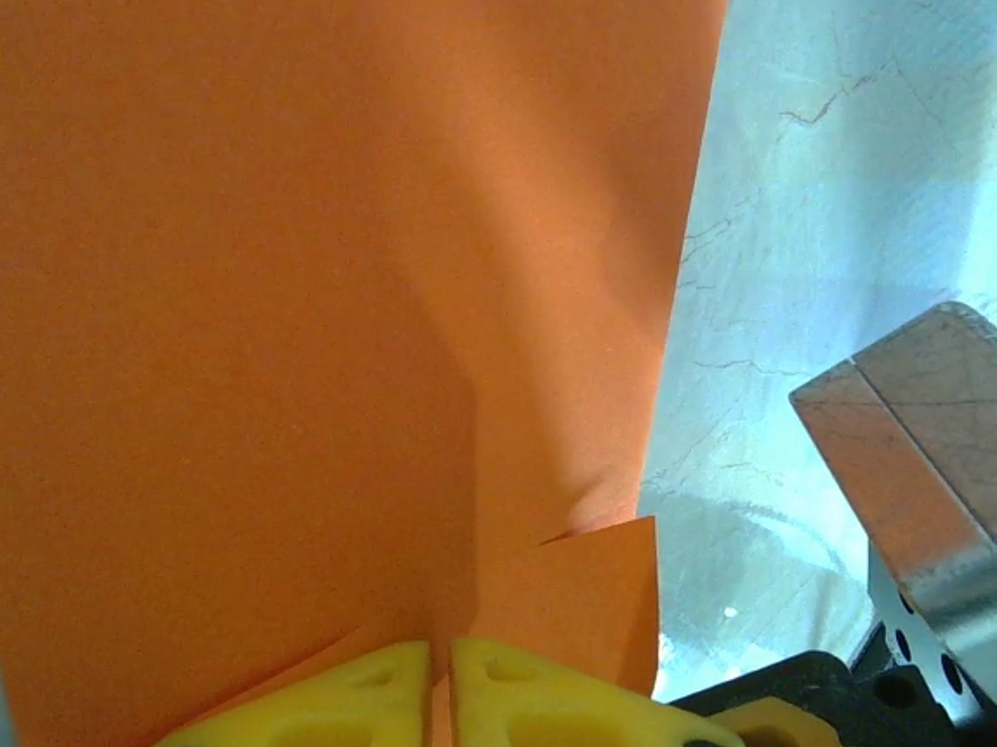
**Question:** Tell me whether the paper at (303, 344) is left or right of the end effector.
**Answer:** left

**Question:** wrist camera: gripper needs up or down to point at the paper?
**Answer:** up

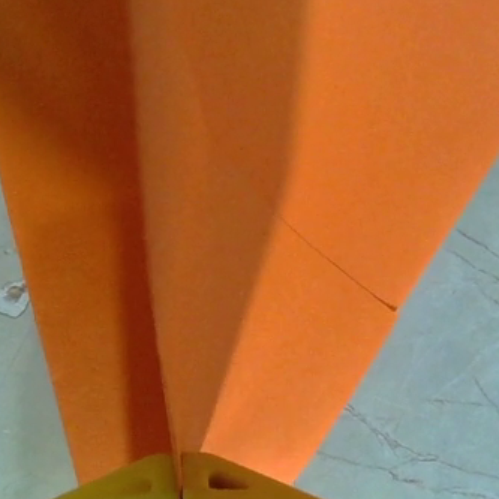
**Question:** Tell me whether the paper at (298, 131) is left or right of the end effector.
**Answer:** right

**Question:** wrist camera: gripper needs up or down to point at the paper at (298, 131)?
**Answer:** up

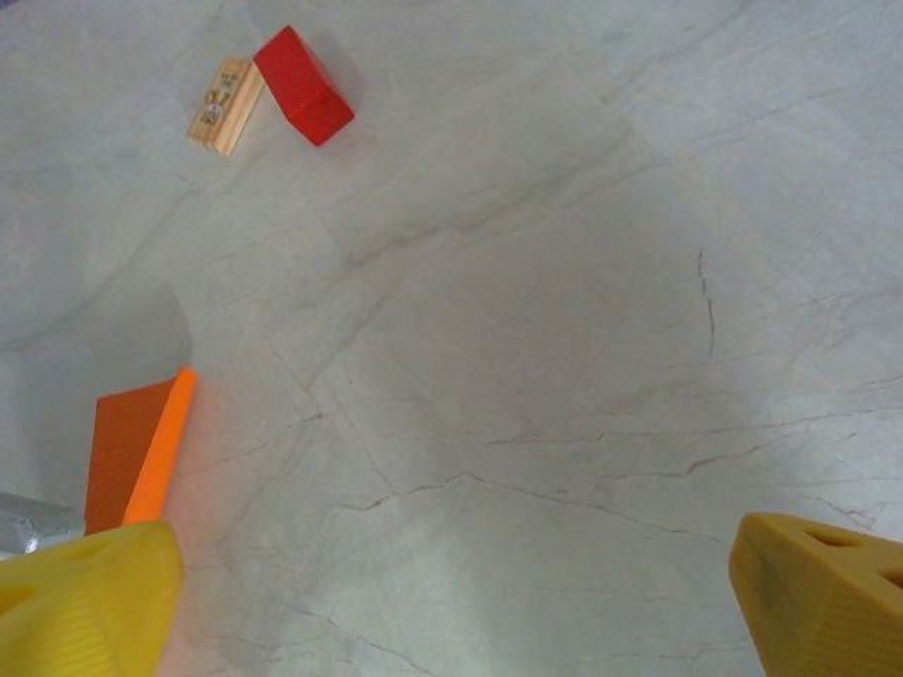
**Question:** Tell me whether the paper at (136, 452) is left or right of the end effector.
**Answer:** left

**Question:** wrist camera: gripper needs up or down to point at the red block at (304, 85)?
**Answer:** up

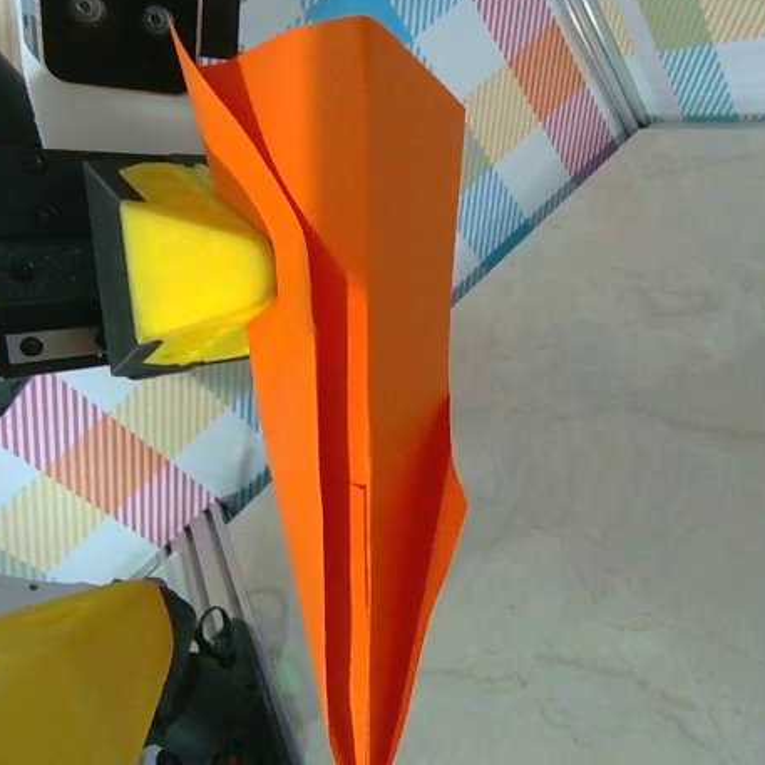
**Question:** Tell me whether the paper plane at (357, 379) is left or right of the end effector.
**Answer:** left

